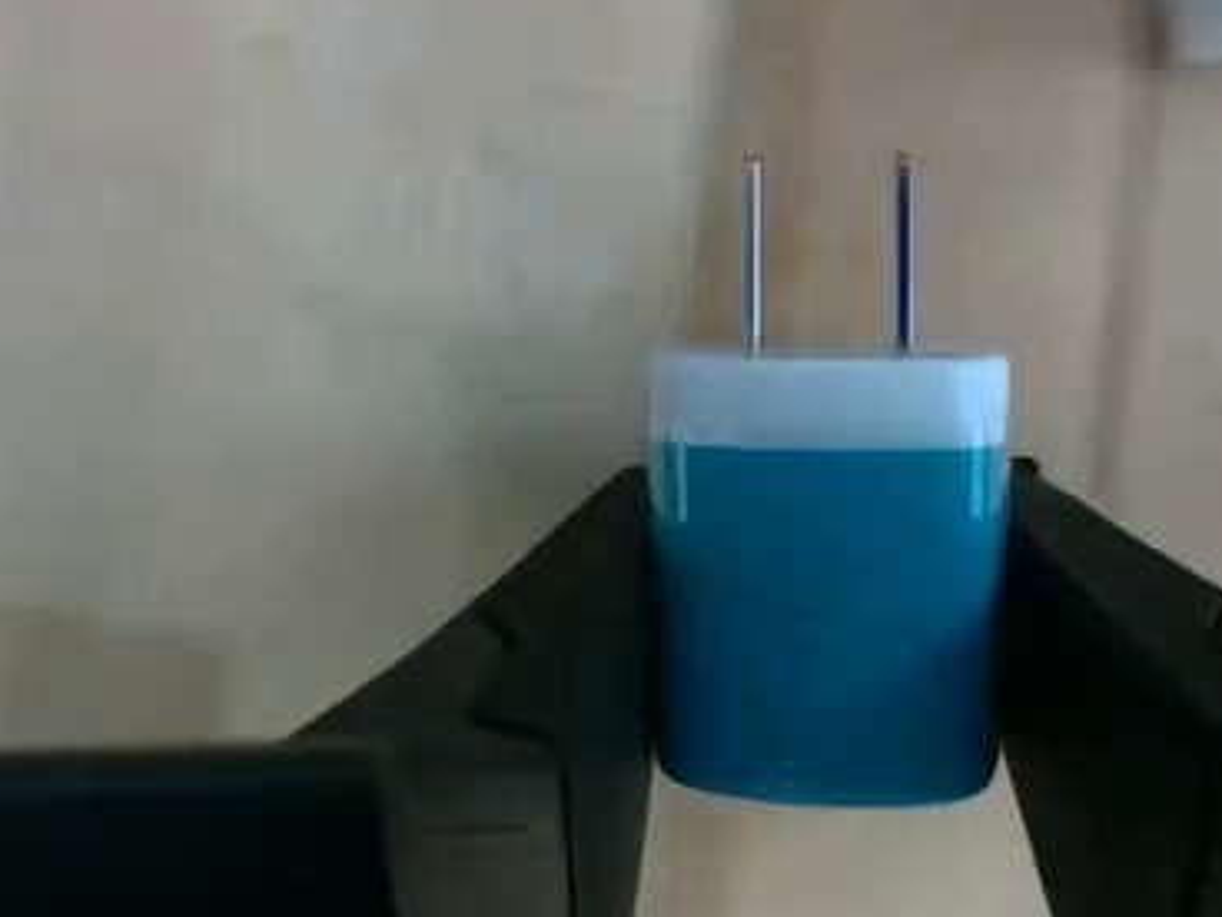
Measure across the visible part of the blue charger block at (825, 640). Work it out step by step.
Physical size ≈ 3.8 cm
Edges: (824, 802), (829, 360)
Size in the image = √((829 − 824)² + (802 − 360)²) = 442 px
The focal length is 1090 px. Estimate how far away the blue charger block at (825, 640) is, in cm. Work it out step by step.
Depth = focal length × physical size ÷ size in the image = 1090 × 3.8 ÷ 442 = 9.4 cm
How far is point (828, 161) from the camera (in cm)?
12.0
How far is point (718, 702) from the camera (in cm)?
9.1
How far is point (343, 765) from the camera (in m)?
0.036
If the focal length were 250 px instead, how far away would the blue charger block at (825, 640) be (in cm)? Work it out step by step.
Depth = focal length × physical size ÷ size in the image = 250 × 3.8 ÷ 442 = 2.1 cm
